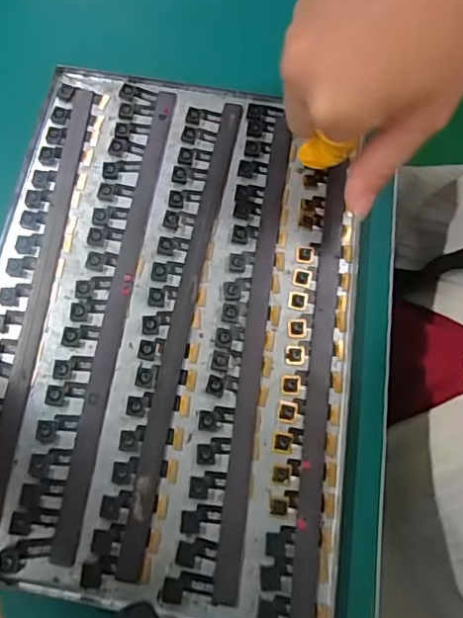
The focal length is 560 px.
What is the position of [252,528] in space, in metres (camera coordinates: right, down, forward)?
(0.008, 0.090, 0.269)

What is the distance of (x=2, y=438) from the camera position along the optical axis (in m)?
0.269

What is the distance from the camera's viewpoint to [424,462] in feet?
1.068

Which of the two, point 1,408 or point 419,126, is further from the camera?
point 1,408

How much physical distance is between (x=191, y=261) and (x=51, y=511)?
127mm

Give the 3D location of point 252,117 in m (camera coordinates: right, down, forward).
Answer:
(0.012, -0.109, 0.302)

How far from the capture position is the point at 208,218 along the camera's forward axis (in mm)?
294

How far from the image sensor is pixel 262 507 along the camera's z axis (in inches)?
10.63

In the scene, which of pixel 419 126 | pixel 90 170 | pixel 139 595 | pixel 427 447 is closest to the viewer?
pixel 419 126

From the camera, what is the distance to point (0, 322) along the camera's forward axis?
10.85 inches

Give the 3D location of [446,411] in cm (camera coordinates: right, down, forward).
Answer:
(11.0, 4.8, 31.6)

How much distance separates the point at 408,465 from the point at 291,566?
9.9 cm

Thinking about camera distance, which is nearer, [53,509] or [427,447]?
[53,509]

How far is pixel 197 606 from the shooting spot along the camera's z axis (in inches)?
10.35

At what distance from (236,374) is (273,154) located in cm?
11.8

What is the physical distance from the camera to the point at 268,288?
0.287 meters

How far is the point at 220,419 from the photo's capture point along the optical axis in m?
0.274

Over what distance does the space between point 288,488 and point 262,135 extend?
0.175 metres

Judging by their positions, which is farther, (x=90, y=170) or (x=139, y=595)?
(x=90, y=170)

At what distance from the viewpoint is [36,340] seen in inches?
10.89

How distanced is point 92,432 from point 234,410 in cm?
6.6

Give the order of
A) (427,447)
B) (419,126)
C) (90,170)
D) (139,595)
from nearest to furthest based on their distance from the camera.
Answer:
(419,126) < (139,595) < (90,170) < (427,447)

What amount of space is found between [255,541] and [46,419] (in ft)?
0.345
